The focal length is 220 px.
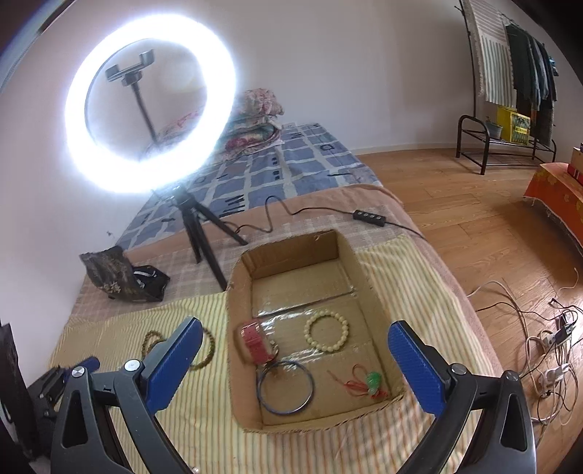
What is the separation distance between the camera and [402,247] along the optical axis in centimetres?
35.7

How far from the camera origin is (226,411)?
0.23 metres

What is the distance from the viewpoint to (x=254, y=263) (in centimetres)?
36.4

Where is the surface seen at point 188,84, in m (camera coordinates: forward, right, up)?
(1.081, -0.714, 1.150)

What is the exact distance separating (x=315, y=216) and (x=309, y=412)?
1.267 feet

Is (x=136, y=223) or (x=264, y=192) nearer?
(x=264, y=192)

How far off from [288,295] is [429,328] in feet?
0.70

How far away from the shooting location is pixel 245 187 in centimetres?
73.4

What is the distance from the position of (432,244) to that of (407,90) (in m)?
1.29

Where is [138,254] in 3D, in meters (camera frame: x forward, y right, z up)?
(0.558, -0.466, -0.003)

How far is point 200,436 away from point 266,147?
1141 mm

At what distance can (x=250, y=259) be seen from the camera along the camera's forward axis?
35.8 centimetres

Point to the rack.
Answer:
[484, 149]

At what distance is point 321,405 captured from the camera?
0.695 ft

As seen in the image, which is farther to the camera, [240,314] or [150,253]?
[150,253]

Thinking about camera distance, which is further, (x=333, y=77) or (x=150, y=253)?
(x=333, y=77)

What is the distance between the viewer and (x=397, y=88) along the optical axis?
3.904 feet

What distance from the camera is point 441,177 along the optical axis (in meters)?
1.13
